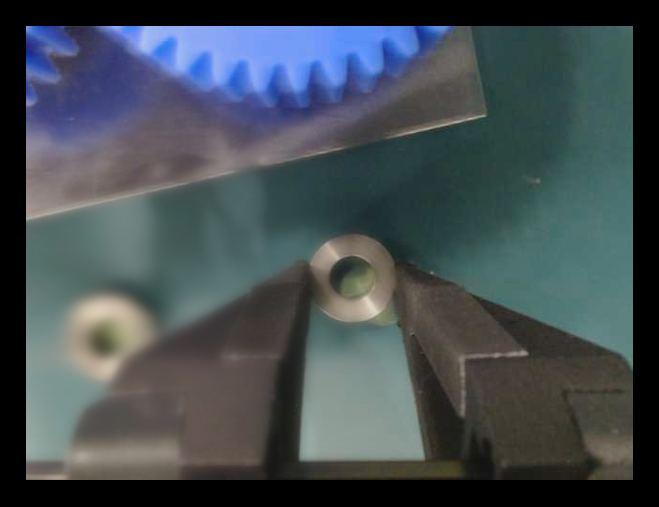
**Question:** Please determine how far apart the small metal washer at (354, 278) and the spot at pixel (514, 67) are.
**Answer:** The vector from the small metal washer at (354, 278) to the spot at pixel (514, 67) has a length of 70 millimetres.

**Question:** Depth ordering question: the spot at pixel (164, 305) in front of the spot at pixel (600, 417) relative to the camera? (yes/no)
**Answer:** no

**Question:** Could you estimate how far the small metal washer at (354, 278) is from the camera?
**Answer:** In this image, the depth of the small metal washer at (354, 278) is roughly 158 millimetres.

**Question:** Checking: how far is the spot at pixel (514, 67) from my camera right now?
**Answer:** The spot at pixel (514, 67) sits 162 millimetres from the camera.

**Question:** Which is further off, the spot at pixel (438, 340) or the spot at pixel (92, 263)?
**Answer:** Seen from the camera, of the spot at pixel (438, 340) and the spot at pixel (92, 263) the further one is the spot at pixel (92, 263).

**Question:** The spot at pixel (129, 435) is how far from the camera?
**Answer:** From the lens, the spot at pixel (129, 435) is about 78 millimetres away.

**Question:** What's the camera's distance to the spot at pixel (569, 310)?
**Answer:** The depth at the spot at pixel (569, 310) is 173 millimetres.

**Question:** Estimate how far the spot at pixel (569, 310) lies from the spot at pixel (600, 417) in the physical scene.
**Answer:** The spot at pixel (600, 417) and the spot at pixel (569, 310) sit about 101 millimetres from each other.

